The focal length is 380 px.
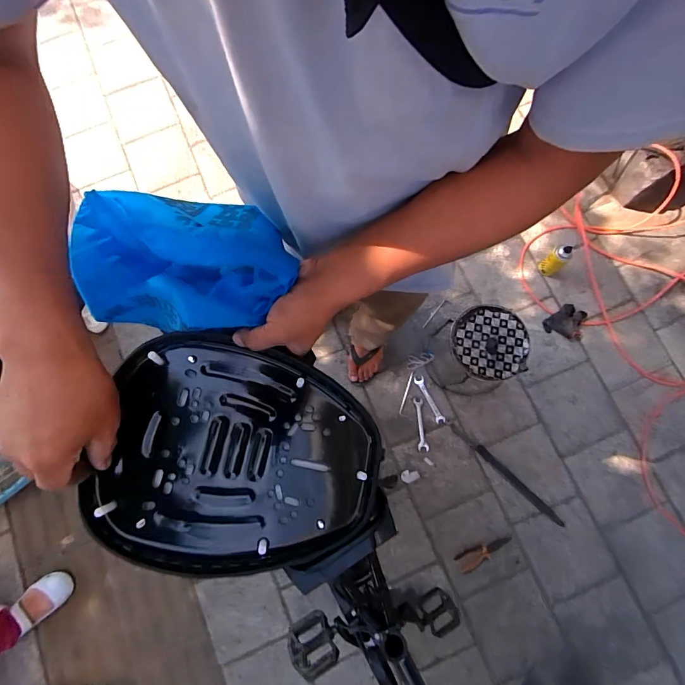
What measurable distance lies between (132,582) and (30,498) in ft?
1.51

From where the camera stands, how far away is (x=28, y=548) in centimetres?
123.6

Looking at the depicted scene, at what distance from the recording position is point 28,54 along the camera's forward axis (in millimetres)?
292

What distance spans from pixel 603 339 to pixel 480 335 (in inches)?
21.81

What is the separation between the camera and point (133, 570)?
122.3cm

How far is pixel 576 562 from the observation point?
3.843 feet

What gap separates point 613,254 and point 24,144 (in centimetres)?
160.4

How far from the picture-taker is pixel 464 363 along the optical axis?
1.05 metres

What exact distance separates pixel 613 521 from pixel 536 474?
0.27 m

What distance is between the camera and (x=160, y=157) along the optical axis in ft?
5.04

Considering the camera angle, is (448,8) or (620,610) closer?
(448,8)

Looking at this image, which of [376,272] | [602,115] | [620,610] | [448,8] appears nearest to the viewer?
[448,8]

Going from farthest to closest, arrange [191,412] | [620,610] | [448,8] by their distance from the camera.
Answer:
[620,610]
[191,412]
[448,8]

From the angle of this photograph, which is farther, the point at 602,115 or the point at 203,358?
the point at 203,358

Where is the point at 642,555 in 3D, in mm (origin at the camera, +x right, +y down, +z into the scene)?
(949, 674, 1210)

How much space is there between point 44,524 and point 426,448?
4.180 ft

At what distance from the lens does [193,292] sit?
0.42 metres

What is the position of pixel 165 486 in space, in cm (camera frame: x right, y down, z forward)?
(-19.1, 15.6, 41.5)

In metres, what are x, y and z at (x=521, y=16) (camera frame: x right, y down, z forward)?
(0.084, -0.153, 0.180)

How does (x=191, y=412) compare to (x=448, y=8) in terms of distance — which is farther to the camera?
(x=191, y=412)

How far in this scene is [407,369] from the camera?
4.332 ft

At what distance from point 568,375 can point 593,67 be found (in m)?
1.27

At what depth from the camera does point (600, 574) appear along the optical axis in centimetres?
116.6
